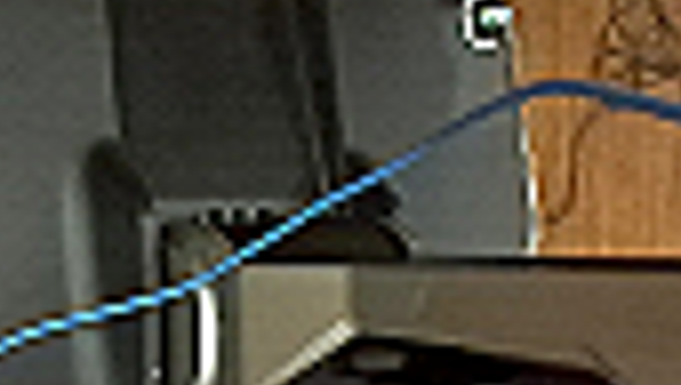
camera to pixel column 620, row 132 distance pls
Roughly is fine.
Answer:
roughly 1.32 metres
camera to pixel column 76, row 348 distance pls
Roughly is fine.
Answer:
roughly 0.42 metres
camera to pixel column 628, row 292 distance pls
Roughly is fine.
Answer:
roughly 0.24 metres
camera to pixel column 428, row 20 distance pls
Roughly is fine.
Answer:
roughly 0.68 metres
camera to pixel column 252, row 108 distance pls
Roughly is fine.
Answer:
roughly 0.58 metres
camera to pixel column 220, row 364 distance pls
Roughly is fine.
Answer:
roughly 0.39 metres
